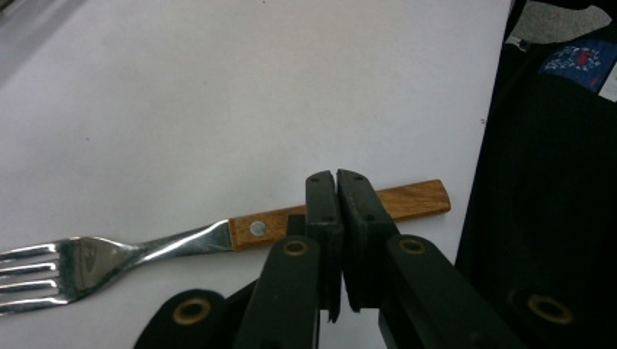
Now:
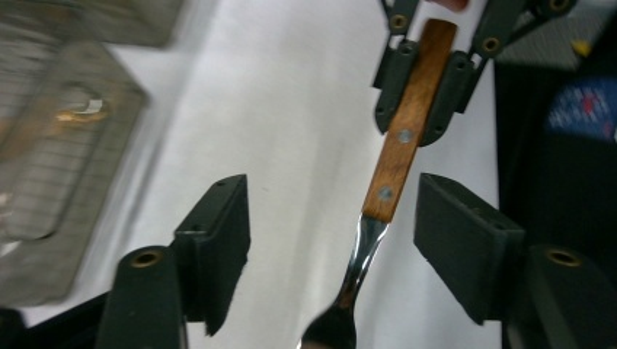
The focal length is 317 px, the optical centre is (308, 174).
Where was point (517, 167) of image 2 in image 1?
[507, 95]
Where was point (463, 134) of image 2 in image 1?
[475, 23]
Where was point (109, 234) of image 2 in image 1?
out of view
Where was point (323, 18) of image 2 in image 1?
out of view
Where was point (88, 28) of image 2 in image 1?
out of view
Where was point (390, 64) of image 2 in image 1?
moved
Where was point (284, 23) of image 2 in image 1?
out of view
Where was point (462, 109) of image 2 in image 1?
moved
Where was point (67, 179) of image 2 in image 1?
out of view
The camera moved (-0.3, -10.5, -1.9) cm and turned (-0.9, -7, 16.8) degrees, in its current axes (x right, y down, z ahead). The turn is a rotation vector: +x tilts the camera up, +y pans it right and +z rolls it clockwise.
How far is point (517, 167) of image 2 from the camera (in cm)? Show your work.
Same point in image 1: (507, 95)
Lens distortion: small
With the camera's turn undone = (507, 95) rotated by (0.9, 7, -16.8) degrees = (530, 18)
Disparity in y = 18 - 167 = -149 px
Pixels from centre = 18 - 174 = -156 px
Depth = (focal length * move down - pixels from centre * move ahead) / disparity = (317 * (-10.5) - (-156) * (-1.9)) / (-149) = (-3328.5 - 296.4) / (-149) = -3624.9 / (-149) = 24.3 cm
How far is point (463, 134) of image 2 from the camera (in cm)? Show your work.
Same point in image 1: (475, 23)
Lens distortion: small
With the camera's turn undone = (475, 23) rotated by (0.9, 7, -16.8) degrees = (472, -45)
Disparity in y = -45 - 134 = -179 px
Pixels from centre = -45 - 174 = -219 px
Depth = (focal length * move down - pixels from centre * move ahead) / disparity = (317 * (-10.5) - (-219) * (-1.9)) / (-179) = (-3328.5 - 416.1) / (-179) = -3744.6 / (-179) = 20.9 cm
